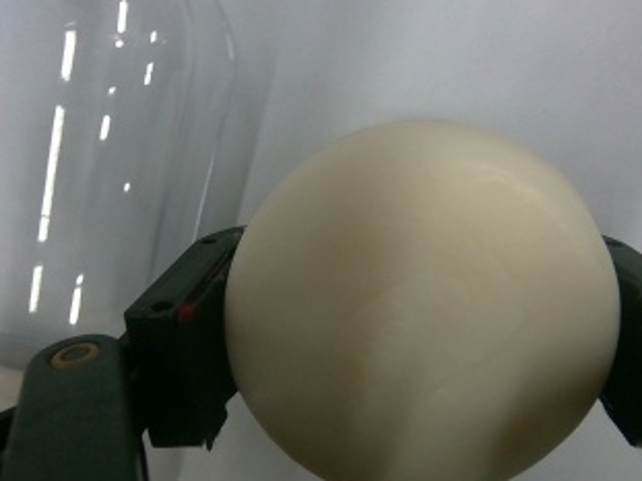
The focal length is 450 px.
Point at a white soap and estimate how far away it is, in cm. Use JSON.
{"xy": [422, 292], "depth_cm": 6.5}
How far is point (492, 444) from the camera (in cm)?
6.9
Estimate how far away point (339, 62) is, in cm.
9.3
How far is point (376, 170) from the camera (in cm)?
6.7
